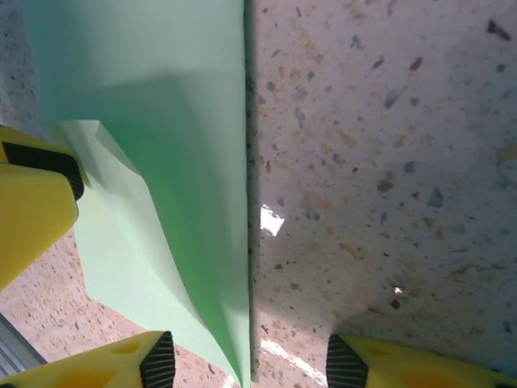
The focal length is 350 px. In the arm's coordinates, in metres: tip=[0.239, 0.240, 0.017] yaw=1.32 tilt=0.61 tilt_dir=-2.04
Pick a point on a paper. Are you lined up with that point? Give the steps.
Paper: pixel (141, 78)
Where the gripper would land if lowered vertically: (274, 326)
Error right in the image ≈ -0.045 m
Error up in the image ≈ 0.069 m
Image right, in the arm's axes = (cos(yaw), sin(yaw)) = (cos(1.32), sin(1.32)) = (0.248, 0.969)
Image up, in the arm's axes = (-sin(yaw), cos(yaw)) = (-0.969, 0.248)
Move = error right × image right + error up × image up = -0.045 × (0.248, 0.969) + 0.069 × (-0.969, 0.248) = (-0.078, -0.026) m
Target = tip + move = (0.239, 0.240) + (-0.078, -0.026) = (0.161, 0.214) m
Length of the move = √((-0.078)² + (-0.026)²) = 0.082 m
Lined up (within 0.02 m)? 0.082 ≥ 0.02, so no
